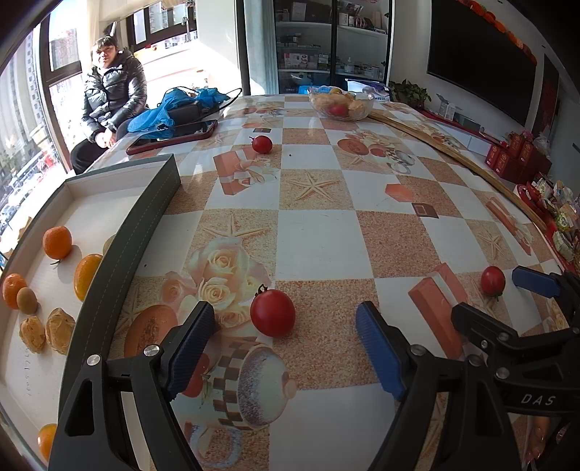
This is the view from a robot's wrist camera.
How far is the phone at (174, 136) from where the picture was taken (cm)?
Looks like 29.4 centimetres.
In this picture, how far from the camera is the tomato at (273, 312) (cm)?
Roughly 10.2 centimetres.
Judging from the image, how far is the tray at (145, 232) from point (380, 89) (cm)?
Best guess: 176.4 centimetres.
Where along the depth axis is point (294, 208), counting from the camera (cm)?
Looks like 17.8 centimetres.
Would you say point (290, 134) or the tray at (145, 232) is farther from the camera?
point (290, 134)
